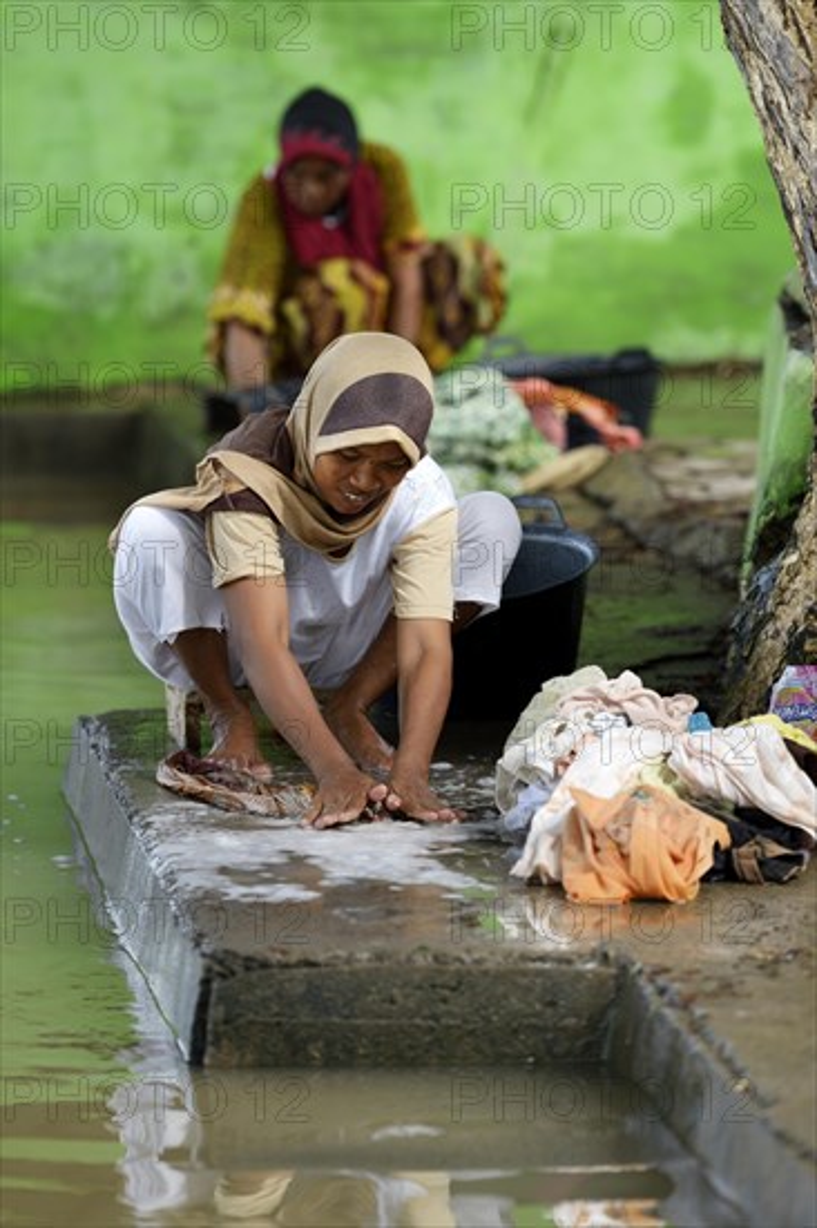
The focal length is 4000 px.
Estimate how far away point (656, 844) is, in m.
6.789
